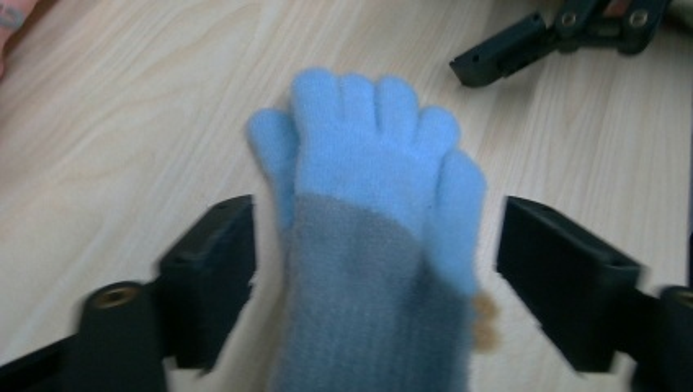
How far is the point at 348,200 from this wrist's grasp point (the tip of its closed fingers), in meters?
0.021

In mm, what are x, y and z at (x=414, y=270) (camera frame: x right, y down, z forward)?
(21, 23, 107)

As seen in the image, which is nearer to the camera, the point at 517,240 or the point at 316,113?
the point at 517,240

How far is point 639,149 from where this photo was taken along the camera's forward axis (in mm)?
180

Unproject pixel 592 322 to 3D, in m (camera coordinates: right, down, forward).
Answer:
(0.047, 0.024, 0.066)

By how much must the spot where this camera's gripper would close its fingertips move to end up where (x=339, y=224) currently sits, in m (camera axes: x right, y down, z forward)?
(-0.013, 0.004, 0.013)

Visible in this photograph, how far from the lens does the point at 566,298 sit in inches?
2.88

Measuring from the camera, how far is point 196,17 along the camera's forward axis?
17.3 cm

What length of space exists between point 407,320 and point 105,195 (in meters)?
0.121

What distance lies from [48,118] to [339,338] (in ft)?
0.484

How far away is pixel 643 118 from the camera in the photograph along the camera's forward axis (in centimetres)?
18.9

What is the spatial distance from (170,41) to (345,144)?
10.5 centimetres

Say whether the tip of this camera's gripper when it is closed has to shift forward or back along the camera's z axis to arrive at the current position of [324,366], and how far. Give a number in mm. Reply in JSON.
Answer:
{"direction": "back", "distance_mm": 25}

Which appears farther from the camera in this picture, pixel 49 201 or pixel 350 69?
pixel 350 69

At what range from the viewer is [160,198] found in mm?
137

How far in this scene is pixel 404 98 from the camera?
15.8cm

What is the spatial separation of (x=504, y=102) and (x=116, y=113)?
0.181m

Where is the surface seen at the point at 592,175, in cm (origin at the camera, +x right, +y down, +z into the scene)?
(12.0, -1.0, 17.0)

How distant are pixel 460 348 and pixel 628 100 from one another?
0.181 metres

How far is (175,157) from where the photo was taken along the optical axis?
5.69 inches

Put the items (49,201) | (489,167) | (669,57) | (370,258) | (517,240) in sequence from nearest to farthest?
(517,240)
(370,258)
(49,201)
(489,167)
(669,57)

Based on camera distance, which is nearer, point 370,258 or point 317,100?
point 370,258

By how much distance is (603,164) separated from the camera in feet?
0.569

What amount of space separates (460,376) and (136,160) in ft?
0.456

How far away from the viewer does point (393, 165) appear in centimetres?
13.4

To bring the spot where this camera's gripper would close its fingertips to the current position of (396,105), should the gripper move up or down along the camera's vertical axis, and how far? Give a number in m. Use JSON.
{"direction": "up", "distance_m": 0.046}

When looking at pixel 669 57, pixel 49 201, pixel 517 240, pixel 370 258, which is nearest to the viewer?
pixel 517 240
